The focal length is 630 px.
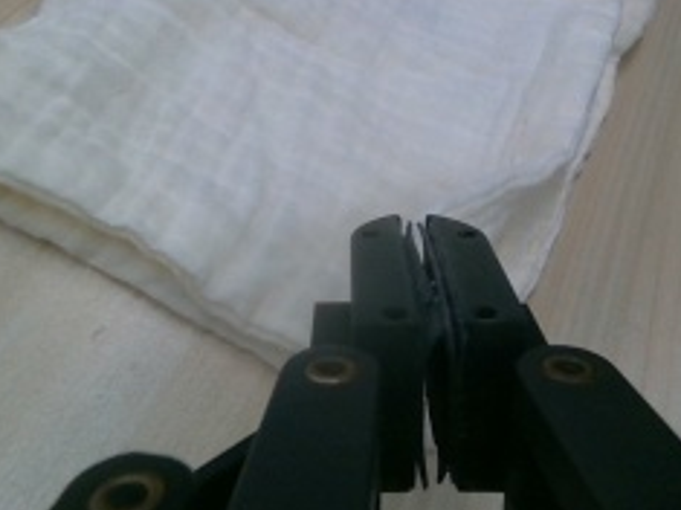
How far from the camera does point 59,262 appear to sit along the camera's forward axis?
0.13 meters

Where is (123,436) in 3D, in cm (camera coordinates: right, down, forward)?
(-4.1, 3.4, 12.0)

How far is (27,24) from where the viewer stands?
145 mm

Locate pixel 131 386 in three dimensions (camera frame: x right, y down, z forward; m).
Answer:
(-0.040, 0.026, 0.124)

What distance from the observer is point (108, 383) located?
12.3 centimetres

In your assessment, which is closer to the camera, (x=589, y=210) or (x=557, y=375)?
(x=557, y=375)

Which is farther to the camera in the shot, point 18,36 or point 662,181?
point 662,181

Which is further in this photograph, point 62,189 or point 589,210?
point 589,210

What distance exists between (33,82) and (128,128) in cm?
2.2

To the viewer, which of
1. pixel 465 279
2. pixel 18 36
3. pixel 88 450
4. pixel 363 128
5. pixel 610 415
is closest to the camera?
pixel 610 415

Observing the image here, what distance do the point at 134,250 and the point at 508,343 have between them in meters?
0.09

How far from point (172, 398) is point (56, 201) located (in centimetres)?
4.7

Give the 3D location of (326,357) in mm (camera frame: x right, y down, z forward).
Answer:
(-2, 12, 74)

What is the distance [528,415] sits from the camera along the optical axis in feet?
0.22

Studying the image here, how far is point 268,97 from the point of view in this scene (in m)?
0.16

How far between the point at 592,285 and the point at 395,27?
90 millimetres

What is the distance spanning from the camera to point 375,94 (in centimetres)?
16.8

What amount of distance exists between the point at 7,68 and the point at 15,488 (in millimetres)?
86

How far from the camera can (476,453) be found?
0.08 metres

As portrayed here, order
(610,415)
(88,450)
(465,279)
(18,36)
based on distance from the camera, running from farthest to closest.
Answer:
(18,36) > (88,450) > (465,279) > (610,415)

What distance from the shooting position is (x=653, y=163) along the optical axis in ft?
0.60

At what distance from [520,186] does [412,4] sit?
69mm

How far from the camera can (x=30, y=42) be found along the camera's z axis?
141mm
